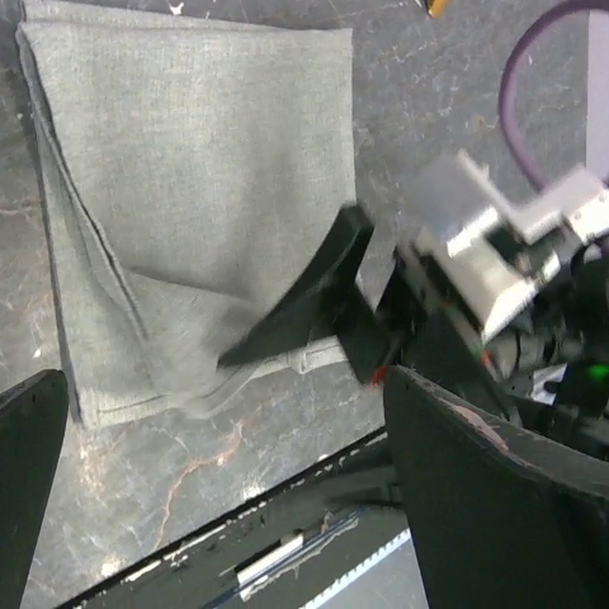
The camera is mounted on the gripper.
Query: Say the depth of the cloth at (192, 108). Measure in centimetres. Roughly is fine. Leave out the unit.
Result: 36
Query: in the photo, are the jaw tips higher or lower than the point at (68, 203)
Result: lower
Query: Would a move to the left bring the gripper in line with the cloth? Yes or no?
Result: yes
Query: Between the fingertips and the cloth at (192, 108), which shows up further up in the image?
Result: the cloth at (192, 108)
